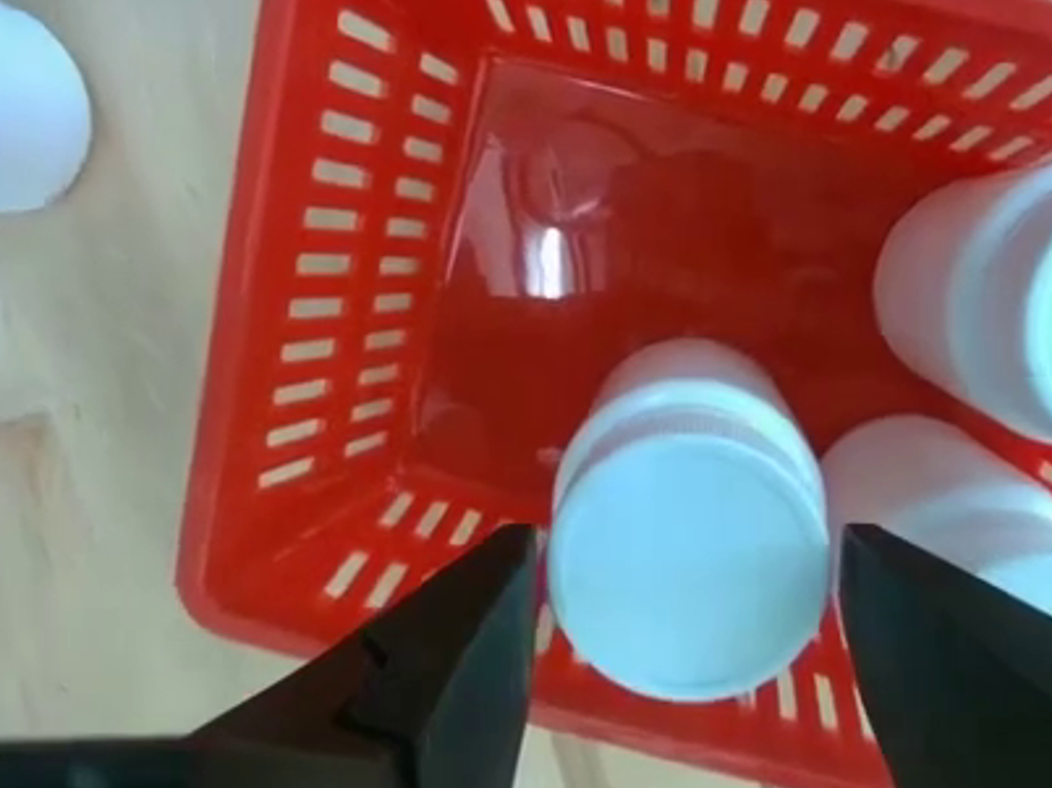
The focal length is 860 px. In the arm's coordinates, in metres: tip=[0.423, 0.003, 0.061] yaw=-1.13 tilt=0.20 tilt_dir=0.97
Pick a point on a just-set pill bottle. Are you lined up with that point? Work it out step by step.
Just-set pill bottle: at (686, 535)
Spot straight below the gripper: (709, 569)
Gap right in the picture ~ -0.003 m
Gap up in the picture ~ 0.006 m
Picture right, in the arm's axes = (cos(yaw), sin(yaw)) = (cos(-1.13), sin(-1.13)) = (0.427, -0.904)
Picture up, in the arm's axes = (-sin(yaw), cos(yaw)) = (0.904, 0.427)
Move = gap right * picture right + gap up * picture up = -0.003 * (0.427, -0.904) + 0.006 * (0.904, 0.427) = (0.004, 0.005) m
Goal = tip + move = (0.423, 0.003) + (0.004, 0.005) = (0.427, 0.008) m
Length of the move = sqrt(0.004**2 + 0.005**2) = 0.006 m
Lined up (within 0.02 m)? 0.006 < 0.02, so yes
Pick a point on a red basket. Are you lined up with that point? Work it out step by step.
Red basket: at (658, 140)
Spot straight below the gripper: (709, 569)
Gap right in the picture ~ -0.012 m
Gap up in the picture ~ 0.062 m
Picture right, in the arm's axes = (cos(yaw), sin(yaw)) = (cos(-1.13), sin(-1.13)) = (0.427, -0.904)
Picture up, in the arm's axes = (-sin(yaw), cos(yaw)) = (0.904, 0.427)
Move = gap right * picture right + gap up * picture up = -0.012 * (0.427, -0.904) + 0.062 * (0.904, 0.427) = (0.051, 0.037) m
Goal = tip + move = (0.423, 0.003) + (0.051, 0.037) = (0.474, 0.040) m
Length of the move = sqrt(0.051**2 + 0.037**2) = 0.063 m
Lined up (within 0.02 m)? 0.063 >= 0.02, so no
